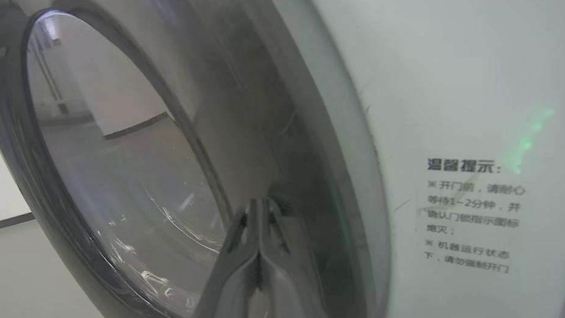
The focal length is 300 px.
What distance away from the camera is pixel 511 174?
0.093m

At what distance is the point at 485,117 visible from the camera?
0.291 feet

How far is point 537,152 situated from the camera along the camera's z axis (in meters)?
0.089

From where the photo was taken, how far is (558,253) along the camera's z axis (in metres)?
0.095

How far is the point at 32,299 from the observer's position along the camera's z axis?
0.727 meters

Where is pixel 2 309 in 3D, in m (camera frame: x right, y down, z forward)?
(-0.755, 0.411, 0.698)

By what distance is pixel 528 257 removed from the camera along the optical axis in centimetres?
9.8

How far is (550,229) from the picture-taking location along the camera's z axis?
94 millimetres

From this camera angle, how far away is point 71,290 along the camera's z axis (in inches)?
29.68

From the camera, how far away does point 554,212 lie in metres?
0.093
